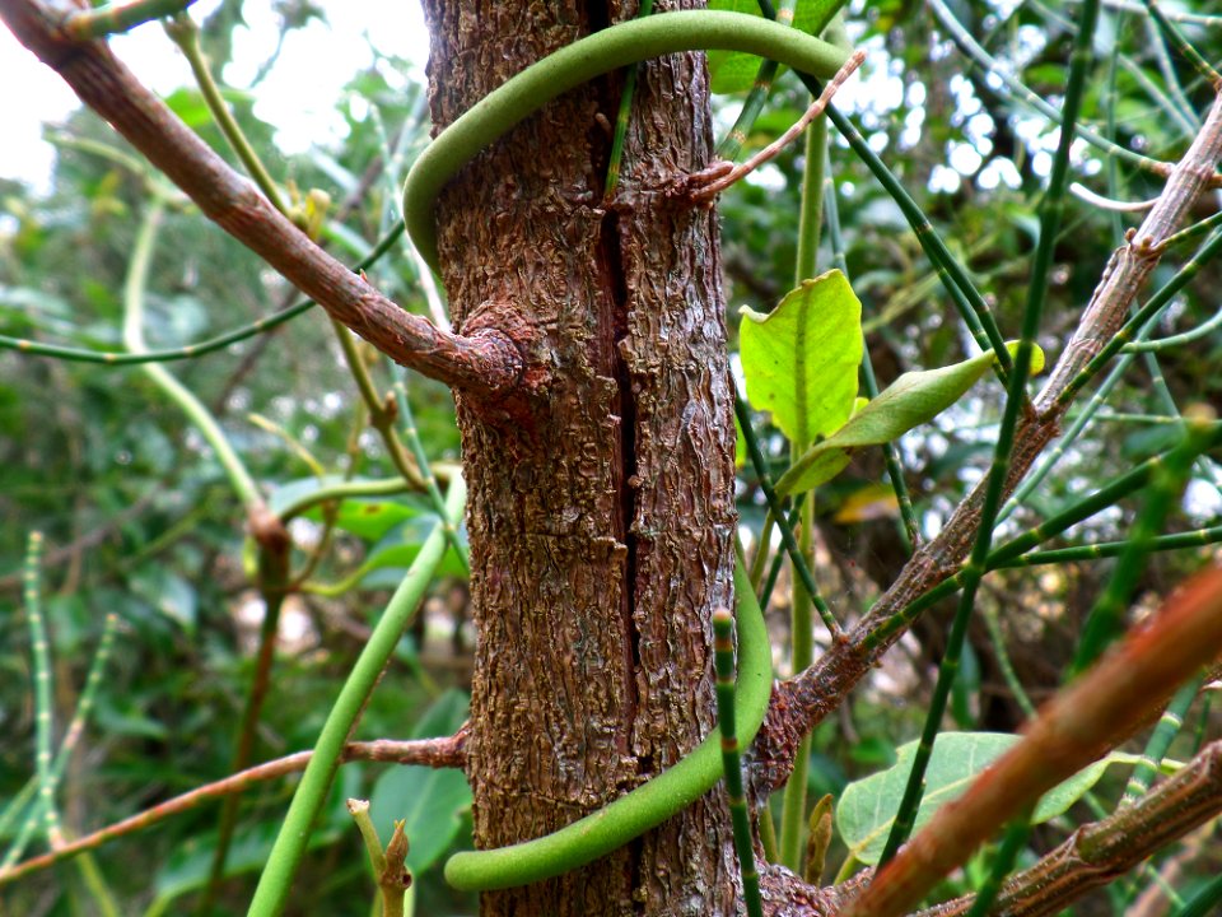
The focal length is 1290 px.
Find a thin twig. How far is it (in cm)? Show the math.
Location: (770, 152)
Edges: (694, 201), (864, 59)
Apparent size = √((864 − 694)² + (201 − 59)²) = 222 px
Physical size ≈ 2.7 cm
Distance = focal length × physical size ÷ apparent size = 1290 × 2.7 ÷ 222 = 15.7 cm
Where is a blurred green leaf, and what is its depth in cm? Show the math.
Location: (941, 789)
Edges: (836, 811), (1109, 760)
Apparent size = √((1109 − 836)² + (811 − 760)²) = 278 px
Physical size ≈ 4.0 cm
Distance = focal length × physical size ÷ apparent size = 1290 × 4.0 ÷ 278 = 18.6 cm
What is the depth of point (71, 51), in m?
0.110
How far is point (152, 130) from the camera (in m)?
0.114
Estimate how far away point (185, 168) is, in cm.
11.8
